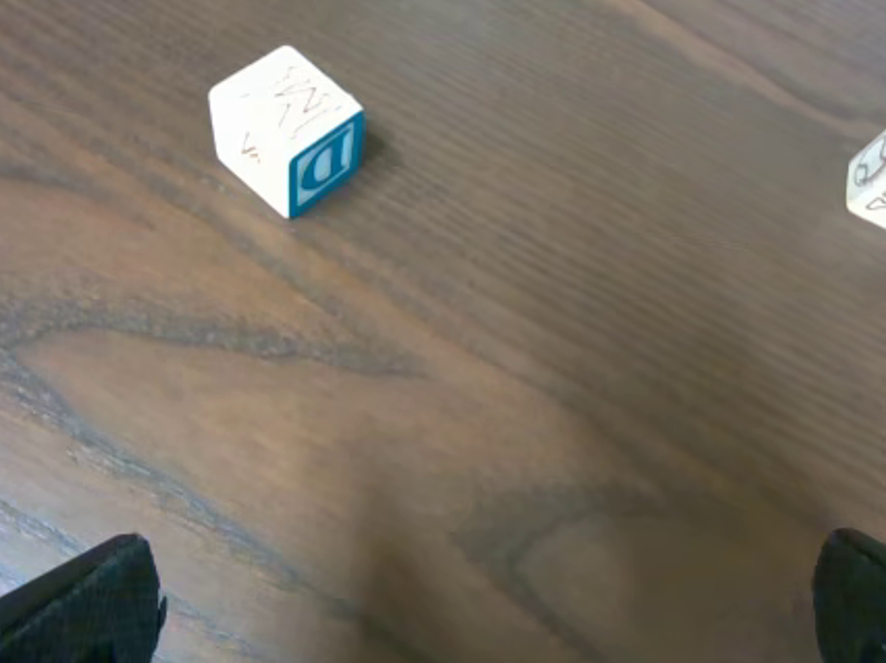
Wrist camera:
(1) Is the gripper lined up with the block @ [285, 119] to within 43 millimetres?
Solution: Nope.
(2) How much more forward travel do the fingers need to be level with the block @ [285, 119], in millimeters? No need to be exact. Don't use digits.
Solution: One hundred twelve millimetres.
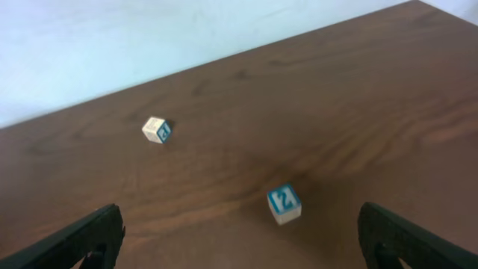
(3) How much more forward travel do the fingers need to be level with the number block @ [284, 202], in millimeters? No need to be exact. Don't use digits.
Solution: One hundred forty-four millimetres.
